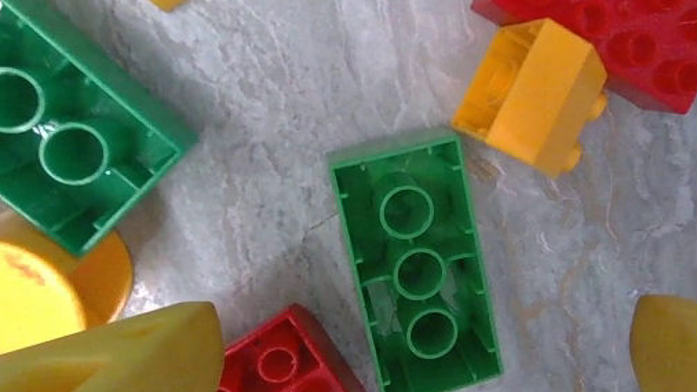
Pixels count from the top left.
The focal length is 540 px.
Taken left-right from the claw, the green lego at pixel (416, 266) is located 2 millimeters to the left.
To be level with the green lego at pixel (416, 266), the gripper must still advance 41 millimeters.
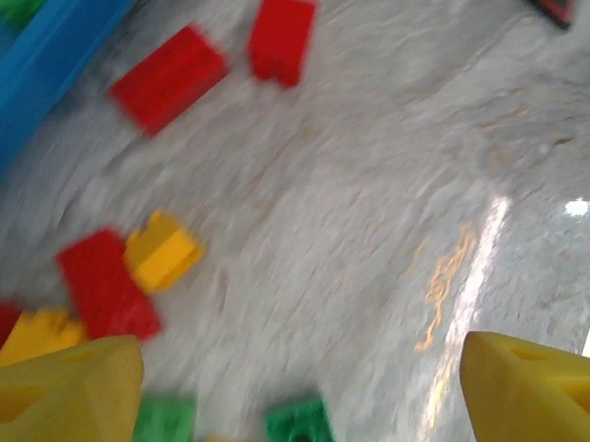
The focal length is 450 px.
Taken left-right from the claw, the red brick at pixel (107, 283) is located 98 millimeters to the left.
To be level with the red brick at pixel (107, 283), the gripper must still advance 116 millimeters.
